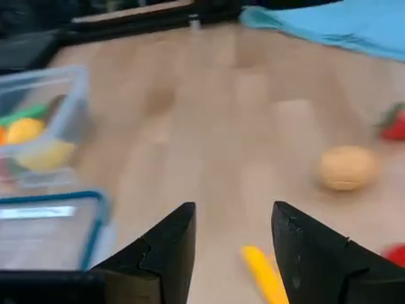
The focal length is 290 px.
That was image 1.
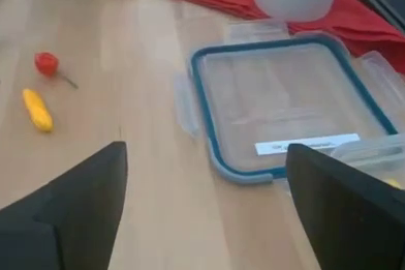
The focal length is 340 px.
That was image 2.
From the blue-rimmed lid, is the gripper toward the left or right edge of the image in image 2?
Left

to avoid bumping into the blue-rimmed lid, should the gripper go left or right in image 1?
Right

